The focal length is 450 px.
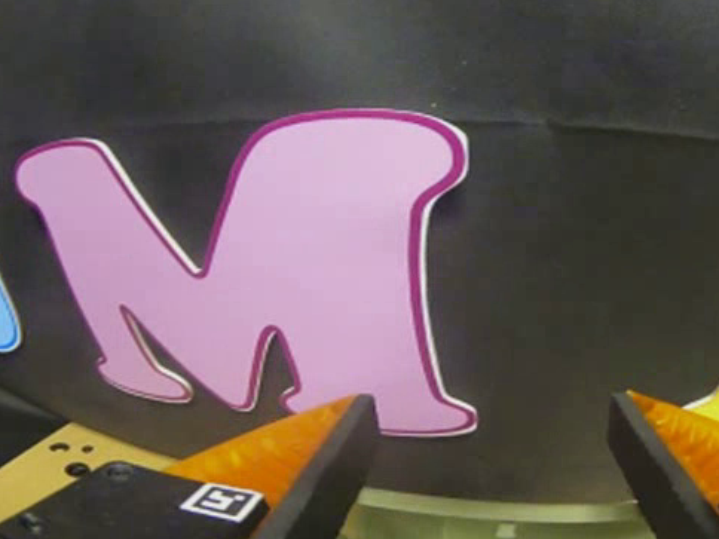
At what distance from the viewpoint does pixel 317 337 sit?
0.300m

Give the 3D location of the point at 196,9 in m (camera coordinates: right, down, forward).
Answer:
(-0.124, -0.181, 0.223)

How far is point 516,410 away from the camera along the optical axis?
292 millimetres

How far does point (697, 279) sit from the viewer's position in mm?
210

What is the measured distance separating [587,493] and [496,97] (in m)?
0.386

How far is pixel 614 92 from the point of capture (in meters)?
0.182

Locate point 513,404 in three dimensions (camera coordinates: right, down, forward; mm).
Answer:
(102, 109, 290)

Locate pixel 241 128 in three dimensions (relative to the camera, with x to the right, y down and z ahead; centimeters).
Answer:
(-7.6, -9.2, 24.9)

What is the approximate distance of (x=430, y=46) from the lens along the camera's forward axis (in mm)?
200

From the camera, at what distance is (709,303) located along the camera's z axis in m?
0.214

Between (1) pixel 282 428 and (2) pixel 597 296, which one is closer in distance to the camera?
(1) pixel 282 428

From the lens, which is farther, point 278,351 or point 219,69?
point 278,351

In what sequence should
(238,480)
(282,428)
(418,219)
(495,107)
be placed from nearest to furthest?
(238,480)
(282,428)
(495,107)
(418,219)

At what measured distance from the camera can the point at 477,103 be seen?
0.207 metres

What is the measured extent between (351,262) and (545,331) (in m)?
0.127

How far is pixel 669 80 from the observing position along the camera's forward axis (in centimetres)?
16.8

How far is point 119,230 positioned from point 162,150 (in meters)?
0.087

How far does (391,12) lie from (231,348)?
0.904 ft

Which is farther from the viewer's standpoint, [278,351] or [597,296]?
[278,351]

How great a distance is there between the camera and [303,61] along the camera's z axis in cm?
22.2

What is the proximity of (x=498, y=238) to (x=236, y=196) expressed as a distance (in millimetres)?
159

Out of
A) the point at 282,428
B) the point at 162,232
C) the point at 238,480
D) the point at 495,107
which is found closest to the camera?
the point at 238,480

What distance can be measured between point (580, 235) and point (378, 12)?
0.177 meters
